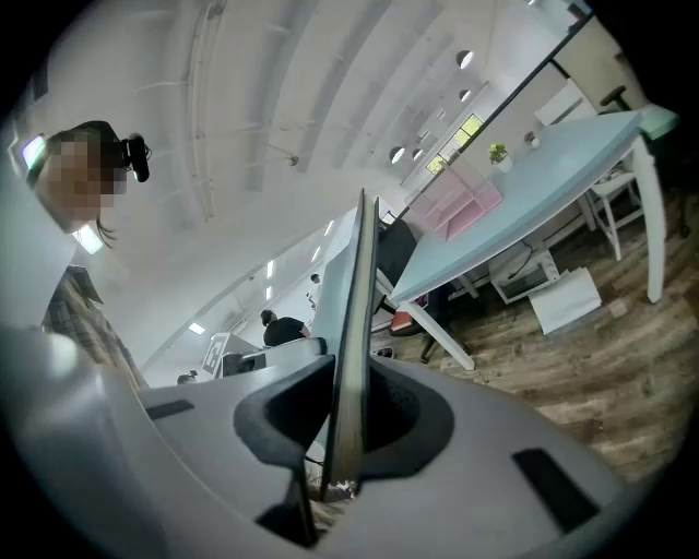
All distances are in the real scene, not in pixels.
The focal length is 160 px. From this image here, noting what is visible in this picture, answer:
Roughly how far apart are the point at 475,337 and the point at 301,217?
3.828 meters

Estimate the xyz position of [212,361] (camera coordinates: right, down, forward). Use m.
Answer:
(-0.180, 0.113, 0.164)

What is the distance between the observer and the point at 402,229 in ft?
4.097

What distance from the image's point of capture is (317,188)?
3.927m

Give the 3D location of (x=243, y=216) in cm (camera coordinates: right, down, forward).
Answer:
(-211.3, -117.2, 282.6)

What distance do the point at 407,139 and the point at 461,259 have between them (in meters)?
6.440

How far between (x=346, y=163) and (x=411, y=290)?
16.222ft

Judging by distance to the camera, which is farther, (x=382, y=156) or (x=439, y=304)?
(x=382, y=156)

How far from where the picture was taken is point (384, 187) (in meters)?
5.791

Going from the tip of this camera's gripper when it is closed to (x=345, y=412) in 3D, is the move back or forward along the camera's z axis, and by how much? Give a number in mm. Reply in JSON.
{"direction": "back", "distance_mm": 28}

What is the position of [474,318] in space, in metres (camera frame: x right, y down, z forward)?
(0.974, 0.331, 1.090)

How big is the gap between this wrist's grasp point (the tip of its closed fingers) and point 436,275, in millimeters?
584

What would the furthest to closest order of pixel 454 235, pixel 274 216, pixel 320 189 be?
pixel 320 189
pixel 274 216
pixel 454 235

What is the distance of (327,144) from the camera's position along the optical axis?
133.60 inches

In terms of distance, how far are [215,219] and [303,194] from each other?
2036mm

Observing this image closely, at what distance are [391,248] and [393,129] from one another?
5083 millimetres

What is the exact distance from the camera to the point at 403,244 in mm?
1289

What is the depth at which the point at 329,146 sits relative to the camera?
3.487m

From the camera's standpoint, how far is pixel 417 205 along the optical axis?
73.2cm

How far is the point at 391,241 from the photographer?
1.356 metres

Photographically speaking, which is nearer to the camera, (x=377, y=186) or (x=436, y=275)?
(x=436, y=275)

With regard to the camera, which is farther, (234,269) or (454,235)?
(234,269)

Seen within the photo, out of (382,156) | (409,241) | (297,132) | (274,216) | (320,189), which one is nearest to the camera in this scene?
(409,241)

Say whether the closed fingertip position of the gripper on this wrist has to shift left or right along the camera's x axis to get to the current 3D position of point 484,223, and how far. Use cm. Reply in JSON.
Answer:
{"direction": "right", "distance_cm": 50.2}

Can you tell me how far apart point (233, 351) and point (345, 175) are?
5.421 meters

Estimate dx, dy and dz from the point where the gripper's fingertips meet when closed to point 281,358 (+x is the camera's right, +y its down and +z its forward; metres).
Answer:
(-0.061, 0.029, 0.039)

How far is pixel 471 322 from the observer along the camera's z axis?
3.572ft
